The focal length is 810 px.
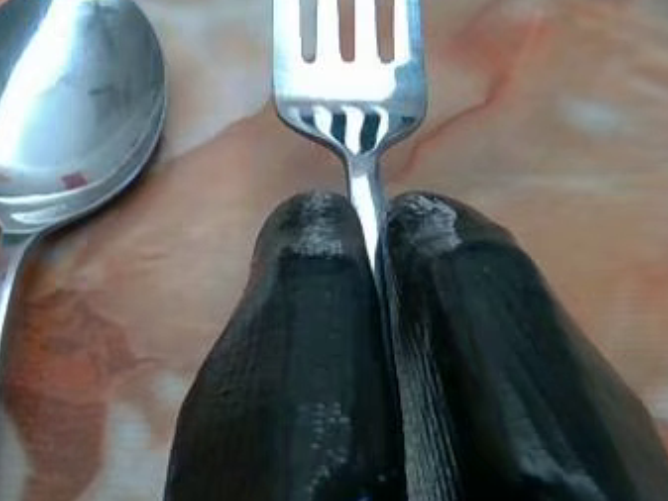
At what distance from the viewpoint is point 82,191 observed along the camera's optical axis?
0.129 m

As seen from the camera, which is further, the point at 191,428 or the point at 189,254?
the point at 189,254

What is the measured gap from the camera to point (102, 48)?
0.456 feet

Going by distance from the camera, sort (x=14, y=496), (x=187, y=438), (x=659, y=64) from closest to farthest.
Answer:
1. (x=187, y=438)
2. (x=14, y=496)
3. (x=659, y=64)

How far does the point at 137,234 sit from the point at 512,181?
6.8 centimetres

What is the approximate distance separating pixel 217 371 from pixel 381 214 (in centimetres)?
5.2

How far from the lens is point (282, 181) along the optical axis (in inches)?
5.68

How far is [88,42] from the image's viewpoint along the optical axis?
0.139 m

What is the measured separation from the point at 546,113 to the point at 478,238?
8.9cm

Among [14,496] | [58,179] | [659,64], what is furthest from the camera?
[659,64]

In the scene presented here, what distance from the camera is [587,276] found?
0.440 feet

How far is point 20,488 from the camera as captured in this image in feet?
0.330

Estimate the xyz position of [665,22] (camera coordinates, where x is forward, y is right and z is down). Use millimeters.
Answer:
(195, 76, -53)

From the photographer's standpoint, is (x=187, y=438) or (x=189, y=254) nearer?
(x=187, y=438)

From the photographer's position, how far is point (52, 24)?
0.142 m

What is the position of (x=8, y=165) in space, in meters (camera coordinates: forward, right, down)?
(0.127, -0.053, -0.014)

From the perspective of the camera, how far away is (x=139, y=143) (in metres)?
0.138

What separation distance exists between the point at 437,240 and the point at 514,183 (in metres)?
0.067

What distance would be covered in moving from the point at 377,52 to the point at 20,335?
0.077 metres

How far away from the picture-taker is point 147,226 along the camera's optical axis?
135 millimetres

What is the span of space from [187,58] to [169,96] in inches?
0.60

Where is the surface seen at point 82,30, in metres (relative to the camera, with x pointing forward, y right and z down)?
(0.140, -0.045, -0.040)
